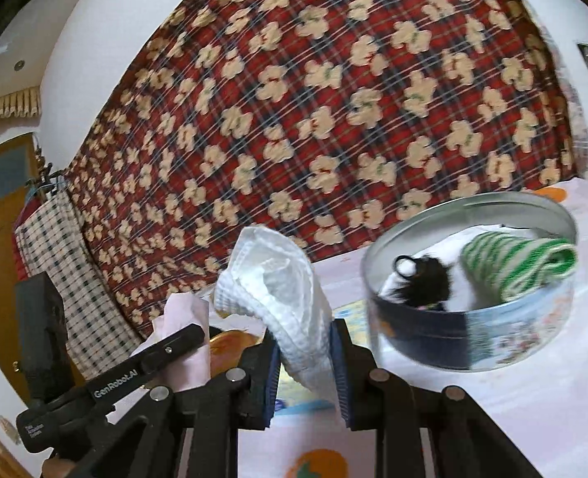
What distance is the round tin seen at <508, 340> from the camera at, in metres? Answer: It's roughly 0.124 metres from the lens.
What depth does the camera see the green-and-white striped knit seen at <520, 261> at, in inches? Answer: It's about 5.0 inches away.
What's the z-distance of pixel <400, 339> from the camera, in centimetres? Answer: That's 20.2 centimetres.
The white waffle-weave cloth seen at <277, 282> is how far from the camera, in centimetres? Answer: Close to 10.4 centimetres.
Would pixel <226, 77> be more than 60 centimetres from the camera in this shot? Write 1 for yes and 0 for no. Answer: 0
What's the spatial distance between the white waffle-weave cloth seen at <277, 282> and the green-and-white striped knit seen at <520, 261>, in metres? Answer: Just about 0.172 metres.
